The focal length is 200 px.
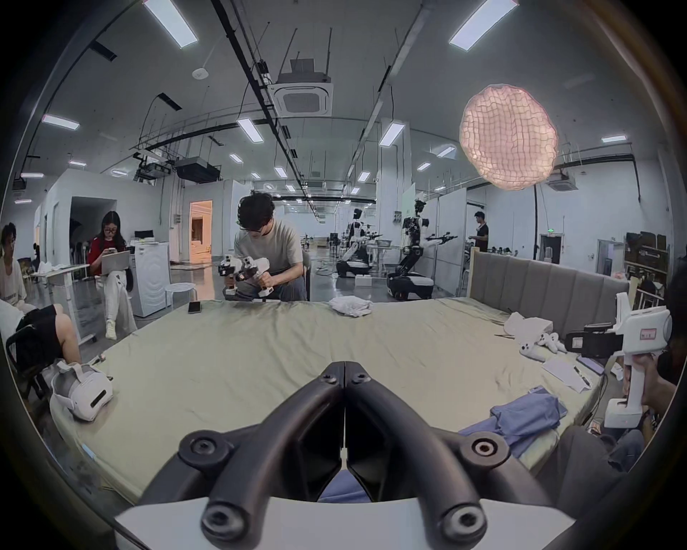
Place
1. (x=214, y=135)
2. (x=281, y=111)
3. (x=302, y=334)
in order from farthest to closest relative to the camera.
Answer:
1. (x=214, y=135)
2. (x=281, y=111)
3. (x=302, y=334)

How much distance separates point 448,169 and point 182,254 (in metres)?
10.679

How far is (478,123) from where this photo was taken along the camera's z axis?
1.029 meters

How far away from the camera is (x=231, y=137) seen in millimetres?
5059

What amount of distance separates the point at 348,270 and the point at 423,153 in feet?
18.029

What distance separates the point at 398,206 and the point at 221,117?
224.47 inches

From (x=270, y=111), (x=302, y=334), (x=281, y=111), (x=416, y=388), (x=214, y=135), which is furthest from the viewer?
(x=214, y=135)

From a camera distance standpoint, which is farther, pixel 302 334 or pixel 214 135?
pixel 214 135

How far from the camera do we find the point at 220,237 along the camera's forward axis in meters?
6.145

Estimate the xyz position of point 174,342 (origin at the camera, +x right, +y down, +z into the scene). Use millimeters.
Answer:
(-661, 259, 578)

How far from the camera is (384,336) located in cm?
79.2

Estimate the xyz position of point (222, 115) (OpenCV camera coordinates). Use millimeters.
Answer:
(-3044, -3999, 3387)

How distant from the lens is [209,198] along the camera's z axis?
19.192 feet

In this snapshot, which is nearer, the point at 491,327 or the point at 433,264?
the point at 491,327

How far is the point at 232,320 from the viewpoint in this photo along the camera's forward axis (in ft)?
2.805

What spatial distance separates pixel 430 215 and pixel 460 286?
65.84 inches

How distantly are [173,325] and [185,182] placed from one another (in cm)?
790.1

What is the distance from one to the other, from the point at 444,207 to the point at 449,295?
1.552 meters

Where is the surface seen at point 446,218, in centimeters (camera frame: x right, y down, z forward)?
(177.9, -99.0, 316.2)

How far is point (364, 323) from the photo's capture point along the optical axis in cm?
91.3

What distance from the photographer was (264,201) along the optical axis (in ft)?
3.459

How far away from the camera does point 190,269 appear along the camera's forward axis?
477.0 cm

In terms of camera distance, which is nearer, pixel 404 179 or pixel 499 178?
pixel 499 178
